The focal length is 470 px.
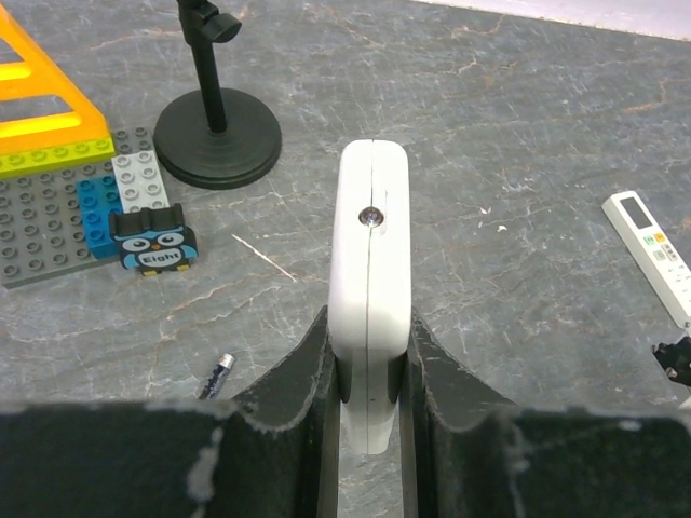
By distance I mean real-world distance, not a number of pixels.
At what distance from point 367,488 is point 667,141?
544mm

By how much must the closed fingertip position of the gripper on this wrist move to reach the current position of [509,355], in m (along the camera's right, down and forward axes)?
(0.132, 0.063, 0.241)

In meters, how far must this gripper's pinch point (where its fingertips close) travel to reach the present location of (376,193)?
0.056

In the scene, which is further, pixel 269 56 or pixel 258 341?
pixel 269 56

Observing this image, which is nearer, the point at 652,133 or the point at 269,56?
the point at 269,56

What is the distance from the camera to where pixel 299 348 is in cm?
11.0

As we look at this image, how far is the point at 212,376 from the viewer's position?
0.345m

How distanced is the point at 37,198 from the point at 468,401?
422 millimetres

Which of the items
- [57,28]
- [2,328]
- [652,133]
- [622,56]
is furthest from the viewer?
[622,56]

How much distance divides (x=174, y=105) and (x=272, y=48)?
145 mm

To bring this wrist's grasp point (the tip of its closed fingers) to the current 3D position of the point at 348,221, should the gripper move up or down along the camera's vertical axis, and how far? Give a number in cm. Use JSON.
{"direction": "up", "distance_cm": 2.8}

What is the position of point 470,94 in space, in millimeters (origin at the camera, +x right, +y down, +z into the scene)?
(147, -194, 538)

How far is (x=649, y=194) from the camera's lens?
50.3 cm

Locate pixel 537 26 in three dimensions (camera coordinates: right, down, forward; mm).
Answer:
(266, -324, 624)

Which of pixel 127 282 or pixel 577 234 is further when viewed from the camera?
pixel 577 234

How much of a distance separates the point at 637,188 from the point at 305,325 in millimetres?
409

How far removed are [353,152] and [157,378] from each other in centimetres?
29.8

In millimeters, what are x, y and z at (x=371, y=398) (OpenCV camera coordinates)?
(7, 35, 116)

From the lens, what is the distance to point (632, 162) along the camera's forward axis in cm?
52.4

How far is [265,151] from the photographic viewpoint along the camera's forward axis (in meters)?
0.438

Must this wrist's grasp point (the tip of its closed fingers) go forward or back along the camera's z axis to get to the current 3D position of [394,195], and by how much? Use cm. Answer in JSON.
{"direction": "back", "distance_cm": 4.4}

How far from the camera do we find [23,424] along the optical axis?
3.6cm

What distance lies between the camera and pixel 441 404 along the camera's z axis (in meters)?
0.075

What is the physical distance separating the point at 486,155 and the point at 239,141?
257mm

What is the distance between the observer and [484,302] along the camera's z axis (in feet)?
1.349

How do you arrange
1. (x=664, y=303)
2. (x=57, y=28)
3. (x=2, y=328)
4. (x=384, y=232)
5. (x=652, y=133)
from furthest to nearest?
(x=652, y=133) > (x=57, y=28) > (x=664, y=303) > (x=2, y=328) > (x=384, y=232)

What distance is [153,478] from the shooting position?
3.3cm
